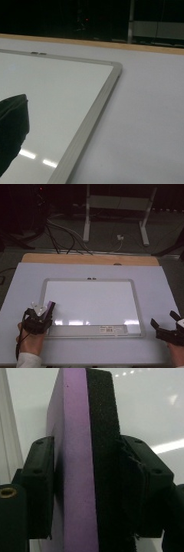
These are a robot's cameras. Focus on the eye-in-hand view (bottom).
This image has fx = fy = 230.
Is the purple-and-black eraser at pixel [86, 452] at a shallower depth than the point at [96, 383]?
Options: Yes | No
Yes
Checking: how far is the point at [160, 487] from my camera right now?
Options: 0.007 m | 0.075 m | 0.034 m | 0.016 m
0.075 m
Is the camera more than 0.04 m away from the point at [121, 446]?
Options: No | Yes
Yes
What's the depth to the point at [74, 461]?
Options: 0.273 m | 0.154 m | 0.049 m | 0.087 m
0.087 m
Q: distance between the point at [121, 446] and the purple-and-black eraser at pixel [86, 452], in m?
0.015 m.
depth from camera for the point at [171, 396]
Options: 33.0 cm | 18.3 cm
18.3 cm
